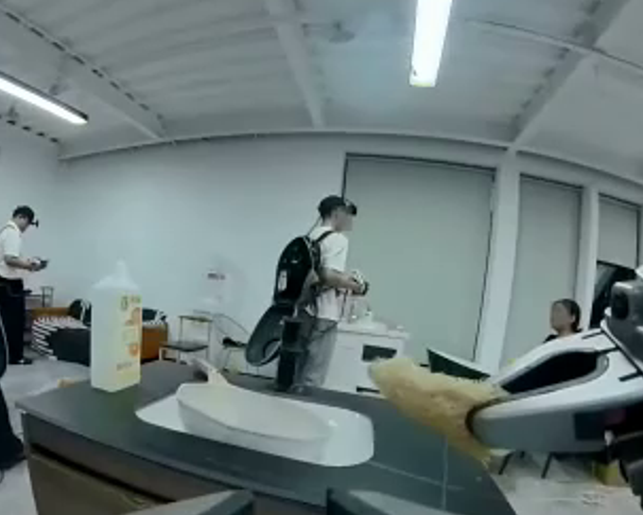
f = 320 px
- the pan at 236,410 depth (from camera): 25.5 in
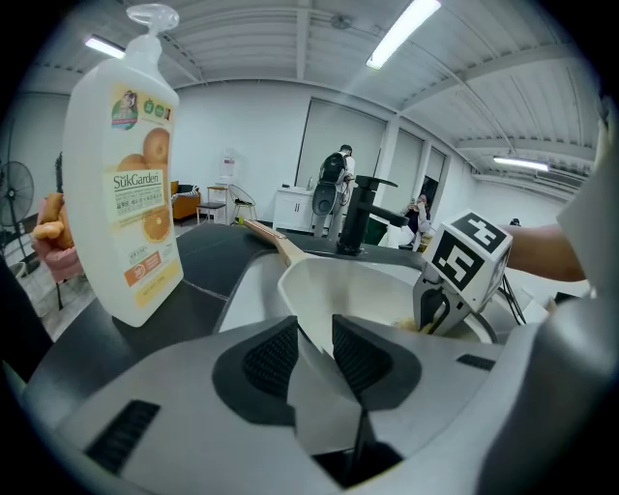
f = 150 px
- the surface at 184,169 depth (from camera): 82.3 in
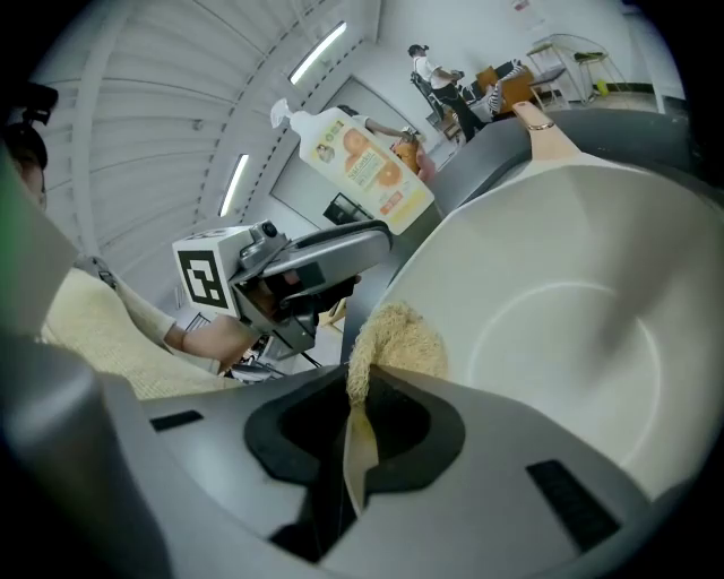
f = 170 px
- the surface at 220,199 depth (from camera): 97.9 in
